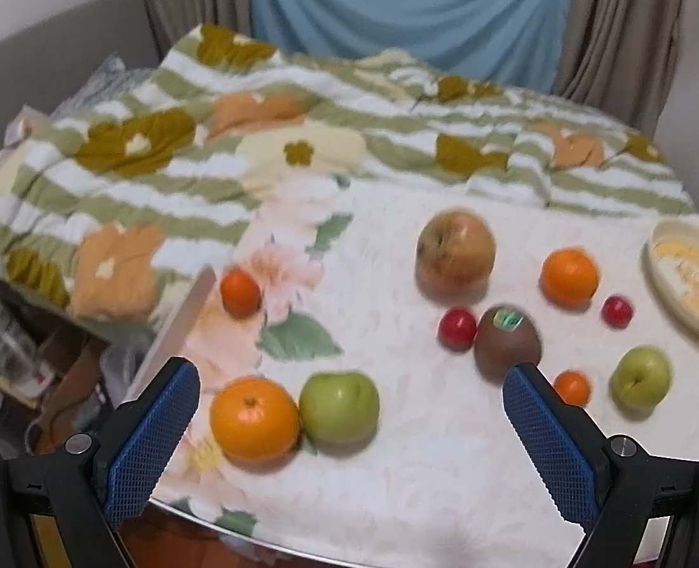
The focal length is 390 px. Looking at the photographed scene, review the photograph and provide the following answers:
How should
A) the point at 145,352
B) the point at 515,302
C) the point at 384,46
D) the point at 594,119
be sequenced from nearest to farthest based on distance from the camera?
1. the point at 515,302
2. the point at 145,352
3. the point at 594,119
4. the point at 384,46

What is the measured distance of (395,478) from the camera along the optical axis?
9.42 inches

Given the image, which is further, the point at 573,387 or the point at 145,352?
the point at 145,352

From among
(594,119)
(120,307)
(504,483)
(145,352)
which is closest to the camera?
(504,483)

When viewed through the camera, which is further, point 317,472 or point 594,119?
point 594,119

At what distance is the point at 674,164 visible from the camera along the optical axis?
3.267ft

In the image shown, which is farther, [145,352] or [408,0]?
[408,0]

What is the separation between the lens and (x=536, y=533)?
203 millimetres

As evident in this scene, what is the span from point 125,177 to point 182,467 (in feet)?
2.533

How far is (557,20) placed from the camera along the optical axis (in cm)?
112.8

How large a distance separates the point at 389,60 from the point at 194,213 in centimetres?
90.9

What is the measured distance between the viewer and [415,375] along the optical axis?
0.961 ft

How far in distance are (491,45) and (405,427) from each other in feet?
5.178

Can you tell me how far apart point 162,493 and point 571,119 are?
134.9cm

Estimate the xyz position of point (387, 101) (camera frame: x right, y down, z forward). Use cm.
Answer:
(9.9, -47.3, 94.1)

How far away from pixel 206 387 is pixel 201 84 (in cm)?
98.6

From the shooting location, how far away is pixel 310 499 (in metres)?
0.229

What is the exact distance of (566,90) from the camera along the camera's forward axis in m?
1.254

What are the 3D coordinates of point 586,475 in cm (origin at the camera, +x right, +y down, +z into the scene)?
(4.8, 4.1, 6.3)

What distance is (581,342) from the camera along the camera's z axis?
0.307 metres

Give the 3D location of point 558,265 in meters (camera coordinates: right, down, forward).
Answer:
(0.190, -0.014, 0.320)

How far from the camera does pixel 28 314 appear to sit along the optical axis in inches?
36.49

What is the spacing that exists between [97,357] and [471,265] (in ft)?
2.807
